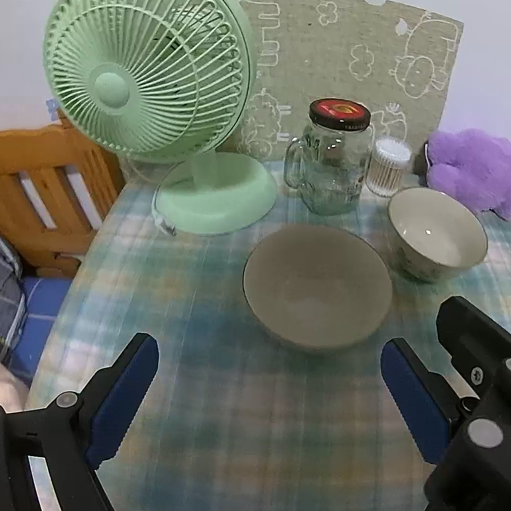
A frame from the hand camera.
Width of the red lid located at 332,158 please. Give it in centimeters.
It measures about 9.7 cm.

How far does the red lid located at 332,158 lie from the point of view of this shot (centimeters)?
Its depth is about 34.0 cm.

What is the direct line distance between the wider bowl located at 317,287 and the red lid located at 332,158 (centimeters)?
roughly 15.1 cm

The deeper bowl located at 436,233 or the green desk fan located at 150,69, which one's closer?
The green desk fan is nearer the lens.

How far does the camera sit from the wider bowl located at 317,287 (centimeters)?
That's 30.4 cm.

